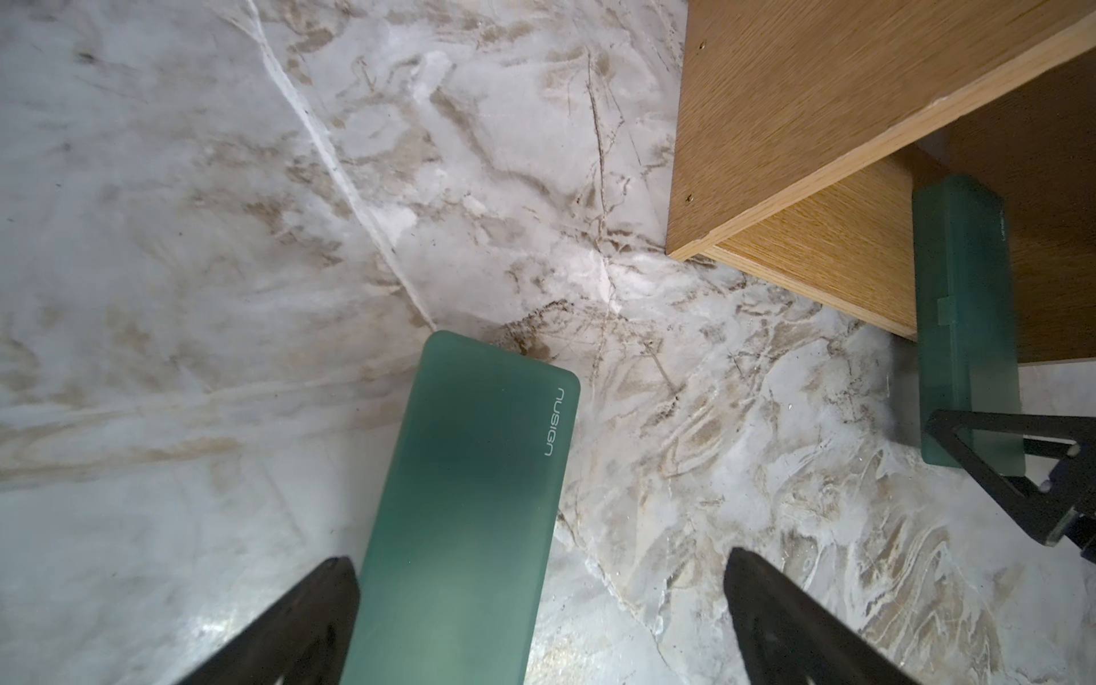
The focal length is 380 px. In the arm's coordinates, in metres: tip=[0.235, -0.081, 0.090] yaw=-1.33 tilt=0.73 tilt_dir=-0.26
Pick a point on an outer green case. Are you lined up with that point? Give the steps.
Outer green case: at (451, 579)
Going straight down, the gripper lands at: (489, 524)
Error right in the image ≈ -0.013 m
Error up in the image ≈ -0.015 m
Image right, in the arm's axes = (cos(yaw), sin(yaw)) = (cos(-1.33), sin(-1.33)) = (0.238, -0.971)
Image up, in the arm's axes = (-sin(yaw), cos(yaw)) = (0.971, 0.238)
Move = error right × image right + error up × image up = -0.013 × (0.238, -0.971) + (-0.015) × (0.971, 0.238) = (-0.018, 0.009) m
Target = tip + move = (0.235, -0.081) + (-0.018, 0.009) = (0.217, -0.072) m
Length of the move = √((-0.018)² + 0.009²) = 0.02012 m
Lined up (within 0.02 m)? 0.02012 ≥ 0.02, so no
